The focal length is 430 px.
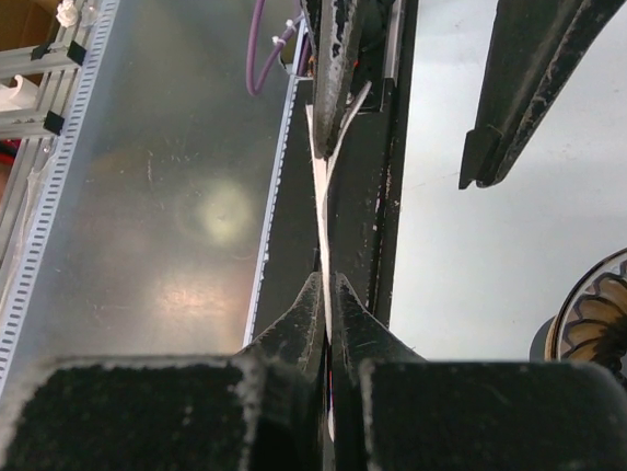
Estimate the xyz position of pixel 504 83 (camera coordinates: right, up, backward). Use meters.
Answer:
(0.047, 0.037, -0.102)

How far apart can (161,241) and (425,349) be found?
33.6cm

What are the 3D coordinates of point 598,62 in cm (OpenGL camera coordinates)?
(27.6, 16.7, -39.8)

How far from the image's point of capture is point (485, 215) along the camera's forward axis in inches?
15.72

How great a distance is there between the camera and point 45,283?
0.585m

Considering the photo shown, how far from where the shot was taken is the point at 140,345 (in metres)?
0.502

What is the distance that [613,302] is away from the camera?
0.195 m

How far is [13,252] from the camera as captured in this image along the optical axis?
624 millimetres

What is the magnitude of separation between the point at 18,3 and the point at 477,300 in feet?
4.253

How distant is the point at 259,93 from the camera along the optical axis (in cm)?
53.8

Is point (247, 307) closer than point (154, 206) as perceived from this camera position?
Yes

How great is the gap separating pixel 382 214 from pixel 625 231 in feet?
0.708

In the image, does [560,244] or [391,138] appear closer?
[560,244]

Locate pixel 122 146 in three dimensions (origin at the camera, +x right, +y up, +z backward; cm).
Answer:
(-26.5, 12.4, -60.2)

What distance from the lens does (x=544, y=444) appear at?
30 mm

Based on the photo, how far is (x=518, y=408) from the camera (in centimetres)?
3.1

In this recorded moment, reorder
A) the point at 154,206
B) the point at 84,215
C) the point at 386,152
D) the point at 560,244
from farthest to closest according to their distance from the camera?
the point at 84,215 → the point at 154,206 → the point at 386,152 → the point at 560,244

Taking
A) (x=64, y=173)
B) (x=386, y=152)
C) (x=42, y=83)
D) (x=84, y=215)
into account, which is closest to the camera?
(x=386, y=152)

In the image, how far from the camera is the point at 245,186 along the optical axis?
507mm

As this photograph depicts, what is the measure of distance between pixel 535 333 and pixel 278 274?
253 millimetres

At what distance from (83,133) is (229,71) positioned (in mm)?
248

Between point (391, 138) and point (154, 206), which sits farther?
point (154, 206)

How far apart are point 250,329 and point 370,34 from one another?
347 mm
